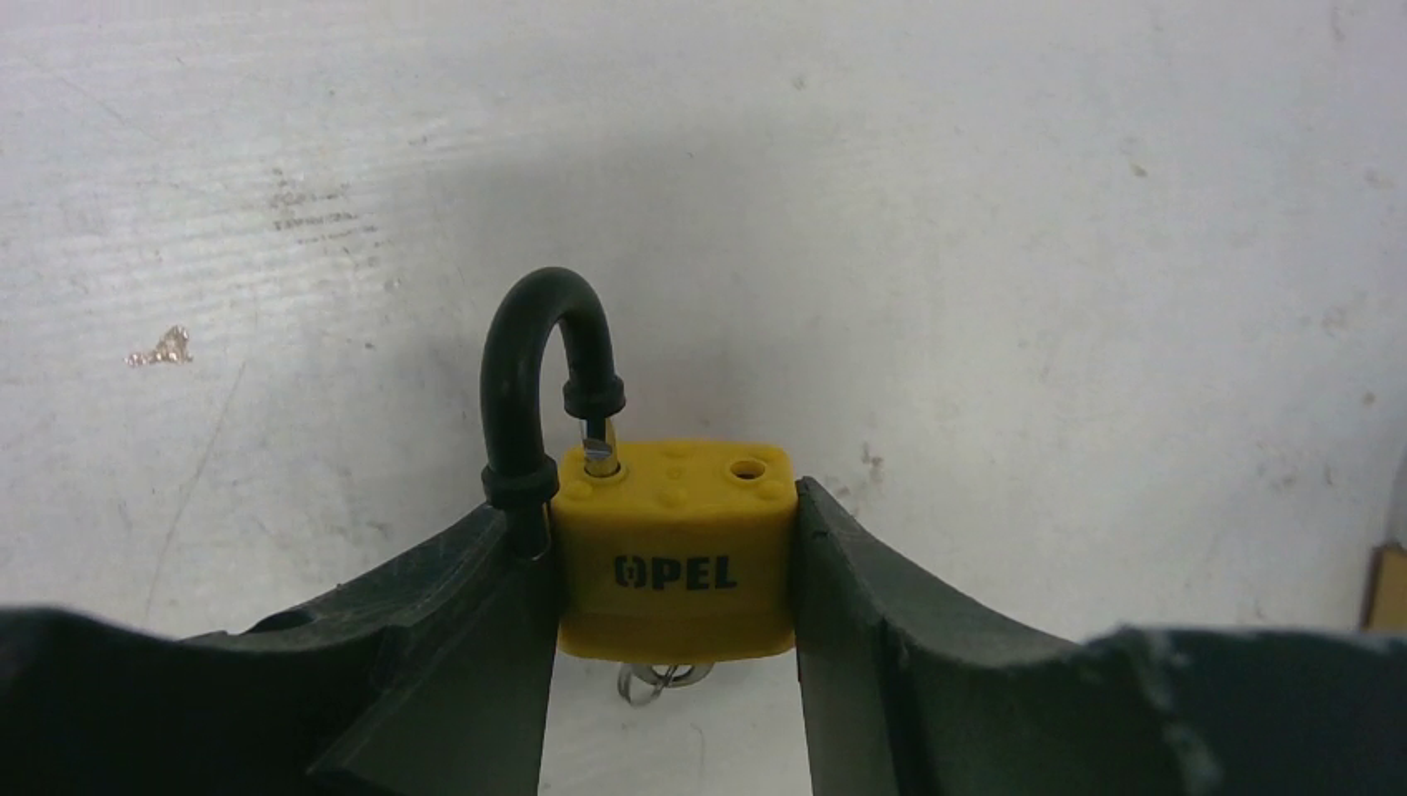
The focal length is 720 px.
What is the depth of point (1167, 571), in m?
0.23
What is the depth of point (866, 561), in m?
0.10
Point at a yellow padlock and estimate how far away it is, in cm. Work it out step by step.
Position in the image: (671, 529)
Edges: (674, 441), (674, 664)
Apparent size = 664 − 441 = 223 px
Physical size ≈ 4.0 cm
Distance = focal length × physical size ÷ apparent size = 720 × 4.0 ÷ 223 = 12.9 cm
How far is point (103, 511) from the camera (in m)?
0.14
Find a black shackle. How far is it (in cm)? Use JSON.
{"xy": [550, 299], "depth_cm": 10.1}
